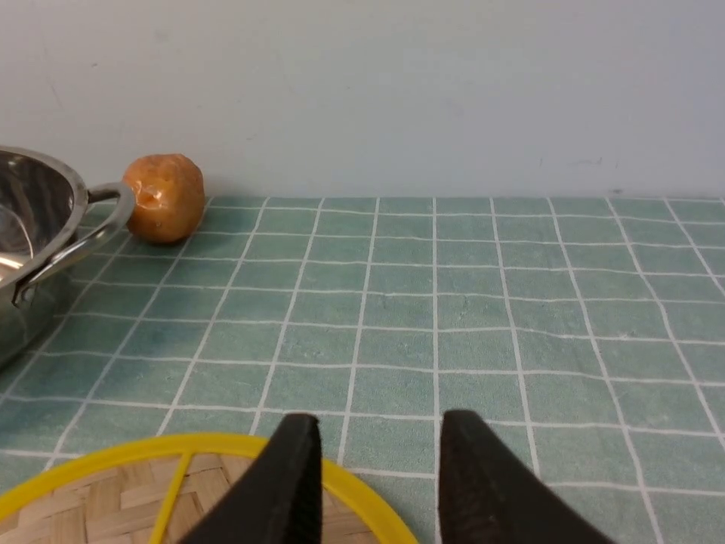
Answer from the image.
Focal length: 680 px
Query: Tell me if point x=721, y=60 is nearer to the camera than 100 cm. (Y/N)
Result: Y
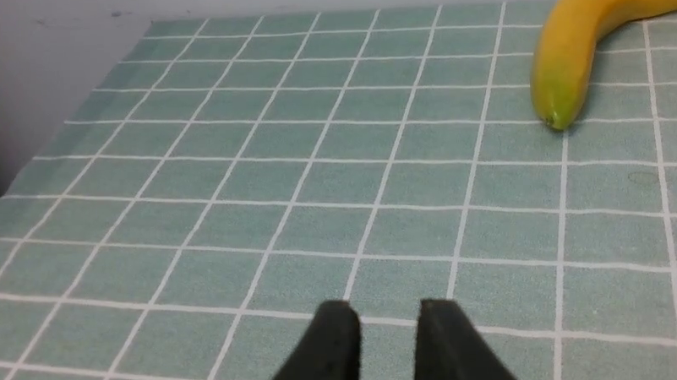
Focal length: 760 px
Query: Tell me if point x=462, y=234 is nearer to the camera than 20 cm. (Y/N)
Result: N
